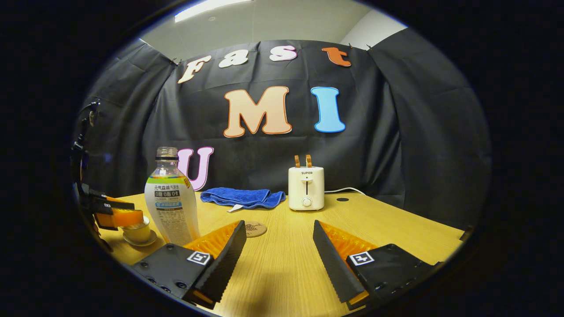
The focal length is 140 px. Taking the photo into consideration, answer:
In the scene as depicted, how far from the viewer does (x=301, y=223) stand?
373mm

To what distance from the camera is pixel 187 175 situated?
0.778m

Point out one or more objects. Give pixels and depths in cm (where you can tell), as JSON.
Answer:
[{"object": "coaster", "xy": [255, 229], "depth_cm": 32.5}, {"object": "bottle", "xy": [172, 200], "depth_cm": 10.4}, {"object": "cup", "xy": [137, 232]}]

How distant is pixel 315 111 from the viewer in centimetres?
75.0

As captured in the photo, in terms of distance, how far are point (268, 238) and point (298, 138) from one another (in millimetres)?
602

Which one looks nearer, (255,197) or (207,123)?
(255,197)

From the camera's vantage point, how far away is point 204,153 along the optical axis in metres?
0.784

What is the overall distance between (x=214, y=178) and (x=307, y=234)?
0.688 m

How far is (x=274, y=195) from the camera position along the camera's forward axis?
627 mm

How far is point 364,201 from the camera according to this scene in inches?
20.75

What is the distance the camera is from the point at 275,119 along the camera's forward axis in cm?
74.2

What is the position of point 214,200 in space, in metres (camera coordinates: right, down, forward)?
(-0.292, 0.185, 0.534)

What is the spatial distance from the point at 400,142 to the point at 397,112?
0.818ft

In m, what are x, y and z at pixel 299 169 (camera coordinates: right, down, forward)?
(0.057, 0.031, 0.491)

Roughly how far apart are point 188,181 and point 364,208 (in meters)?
0.548

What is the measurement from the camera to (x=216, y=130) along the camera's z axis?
0.773 meters

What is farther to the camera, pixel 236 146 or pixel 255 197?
pixel 236 146

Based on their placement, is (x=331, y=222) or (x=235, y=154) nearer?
(x=331, y=222)
